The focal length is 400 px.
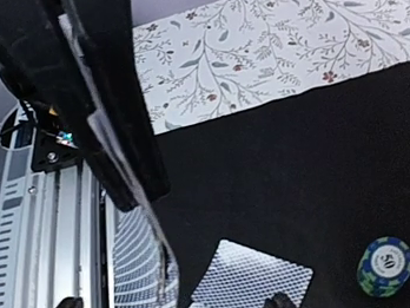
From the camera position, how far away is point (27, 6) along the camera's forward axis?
0.076 m

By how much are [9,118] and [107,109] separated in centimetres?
52.0

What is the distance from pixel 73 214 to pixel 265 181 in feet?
0.665

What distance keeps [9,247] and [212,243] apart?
22.4 centimetres

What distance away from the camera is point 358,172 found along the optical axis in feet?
1.197

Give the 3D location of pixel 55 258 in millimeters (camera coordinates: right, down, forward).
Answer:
(-151, 109, 382)

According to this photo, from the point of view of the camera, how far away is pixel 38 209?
0.420 metres

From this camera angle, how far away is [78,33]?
8.2 cm

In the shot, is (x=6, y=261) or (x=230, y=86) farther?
(x=230, y=86)

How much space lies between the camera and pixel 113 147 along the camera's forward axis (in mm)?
89

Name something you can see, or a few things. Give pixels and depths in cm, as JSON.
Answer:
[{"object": "metal table rail", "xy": [44, 229], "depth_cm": 40.6}, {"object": "green-blue chip", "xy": [384, 266], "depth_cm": 27.8}]

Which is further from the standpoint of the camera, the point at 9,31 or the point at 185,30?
the point at 185,30

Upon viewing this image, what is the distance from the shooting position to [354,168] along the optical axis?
0.369 meters

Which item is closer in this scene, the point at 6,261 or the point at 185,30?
the point at 6,261

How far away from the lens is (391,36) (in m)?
0.464

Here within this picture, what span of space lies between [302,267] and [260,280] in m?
0.036

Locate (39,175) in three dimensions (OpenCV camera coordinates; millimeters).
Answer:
(-198, 29, 456)

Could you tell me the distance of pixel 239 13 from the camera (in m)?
0.567
